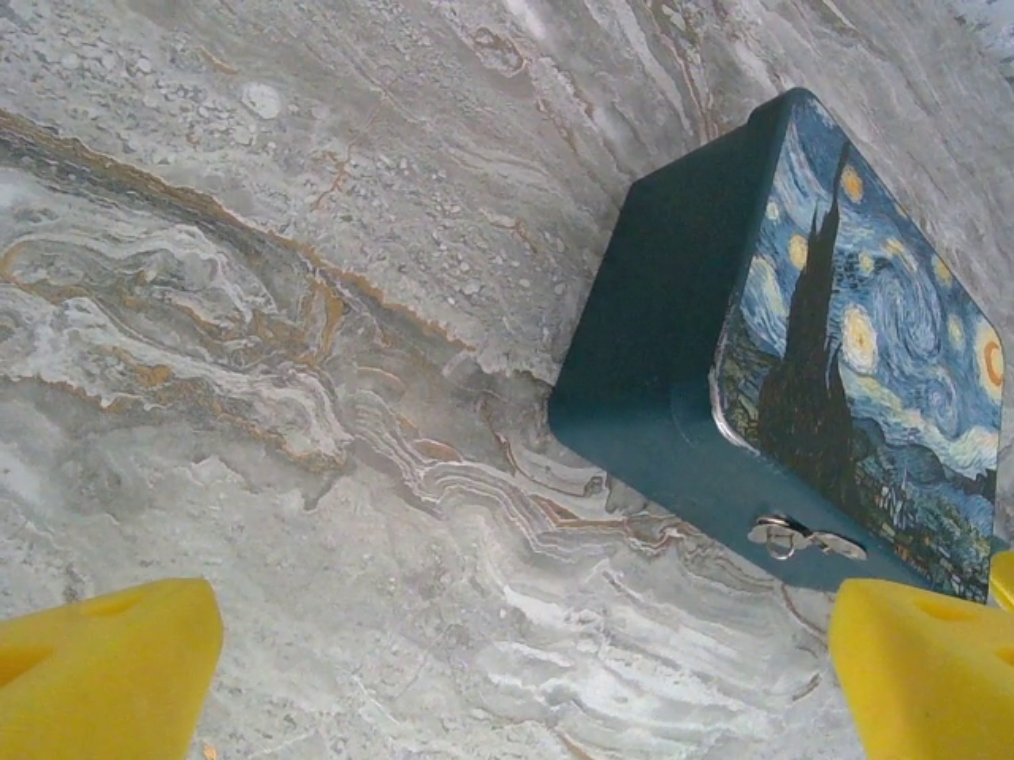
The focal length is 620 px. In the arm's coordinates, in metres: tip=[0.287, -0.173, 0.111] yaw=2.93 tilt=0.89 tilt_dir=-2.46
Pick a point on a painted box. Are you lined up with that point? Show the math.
Painted box: at (783, 368)
Spot straight below the gripper: (302, 562)
Gap right in the image: about 0.107 m
Gap up in the image: about 0.054 m
Image right, in the arm's axes = (cos(yaw), sin(yaw)) = (cos(2.93), sin(2.93)) = (-0.978, 0.210)
Image up, in the arm's axes = (-sin(yaw), cos(yaw)) = (-0.210, -0.978)
Move = gap right * image right + gap up * image up = 0.107 * (-0.978, 0.210) + 0.054 * (-0.210, -0.978) = (-0.116, -0.030) m
Target = tip + move = (0.287, -0.173) + (-0.116, -0.030) = (0.171, -0.203) m
Distance to move = sqrt((-0.116)^2 + (-0.030)^2) = 0.120 m
Lined up (within 0.02 m)? 0.120 >= 0.02, so no
